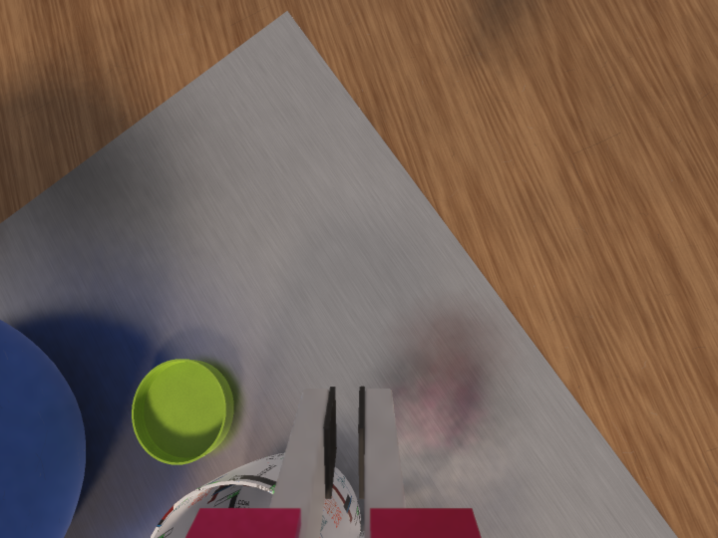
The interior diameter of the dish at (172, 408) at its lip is 5 centimetres.
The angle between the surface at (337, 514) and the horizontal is 88 degrees.
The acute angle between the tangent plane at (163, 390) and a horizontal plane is 0 degrees.
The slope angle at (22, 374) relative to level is 81 degrees.
